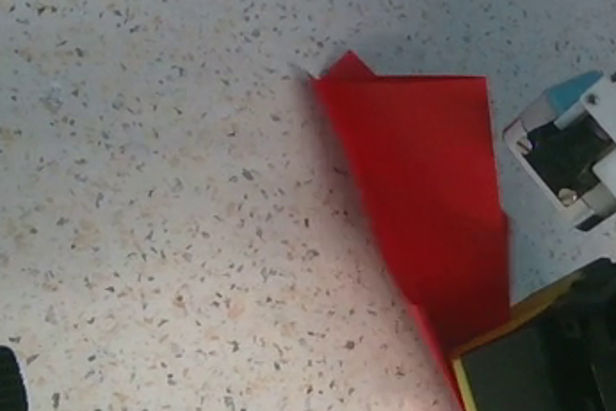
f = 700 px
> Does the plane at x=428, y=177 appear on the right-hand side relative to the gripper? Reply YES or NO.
YES.
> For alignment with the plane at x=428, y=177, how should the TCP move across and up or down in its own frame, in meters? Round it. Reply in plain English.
In the gripper's frame, pointing the fingers straight at the plane at x=428, y=177 calls for a shift of 0.04 meters right and 0.08 meters down.
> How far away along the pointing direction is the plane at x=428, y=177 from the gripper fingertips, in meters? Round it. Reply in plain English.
The forward distance from the fingertips along the gripper's axis to the plane at x=428, y=177 is 0.18 meters.
